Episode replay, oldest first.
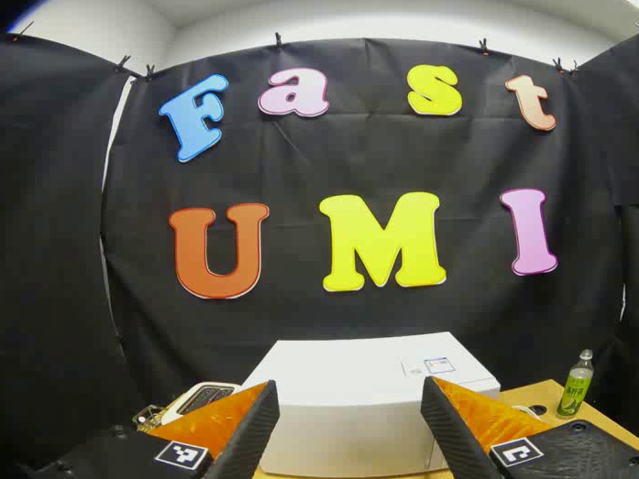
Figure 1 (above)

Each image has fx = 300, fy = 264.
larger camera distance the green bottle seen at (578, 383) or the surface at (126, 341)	surface at (126, 341)
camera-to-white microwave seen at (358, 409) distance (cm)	34
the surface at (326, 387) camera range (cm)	39
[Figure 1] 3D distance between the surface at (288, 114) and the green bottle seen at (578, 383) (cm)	113
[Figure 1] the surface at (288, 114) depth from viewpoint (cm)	85
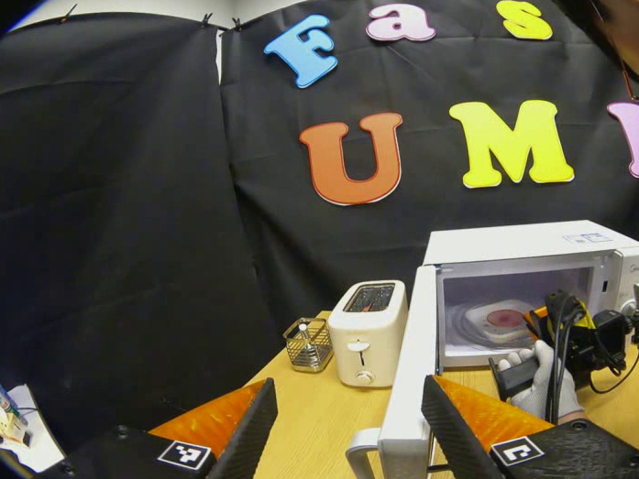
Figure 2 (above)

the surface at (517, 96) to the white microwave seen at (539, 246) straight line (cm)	60
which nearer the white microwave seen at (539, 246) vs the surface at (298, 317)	white microwave seen at (539, 246)
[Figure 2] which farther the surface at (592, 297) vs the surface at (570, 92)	surface at (570, 92)
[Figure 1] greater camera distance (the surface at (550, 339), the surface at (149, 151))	surface at (149, 151)
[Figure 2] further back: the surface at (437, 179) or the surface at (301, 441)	surface at (437, 179)
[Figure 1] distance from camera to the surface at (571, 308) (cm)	65
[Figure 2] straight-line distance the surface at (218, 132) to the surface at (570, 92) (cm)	113
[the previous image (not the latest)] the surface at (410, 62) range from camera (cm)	83
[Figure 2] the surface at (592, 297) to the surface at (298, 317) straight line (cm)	84
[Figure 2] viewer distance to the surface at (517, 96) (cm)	62
